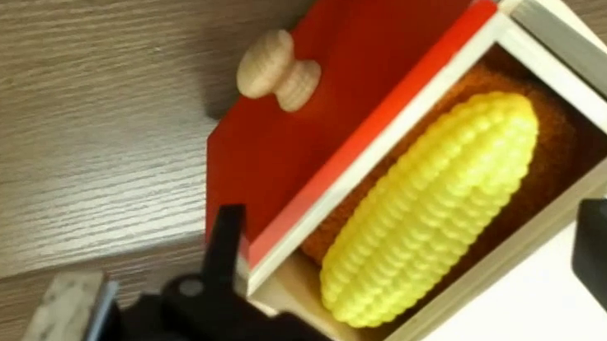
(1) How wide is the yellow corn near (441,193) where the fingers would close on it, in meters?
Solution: It measures about 0.033 m.
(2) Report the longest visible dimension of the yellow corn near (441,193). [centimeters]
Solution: Around 9.1 cm, longest side.
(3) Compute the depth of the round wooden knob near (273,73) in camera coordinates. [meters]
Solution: It's 0.189 m away.
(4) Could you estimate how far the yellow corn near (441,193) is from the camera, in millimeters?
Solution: Roughly 174 mm from the viewpoint.
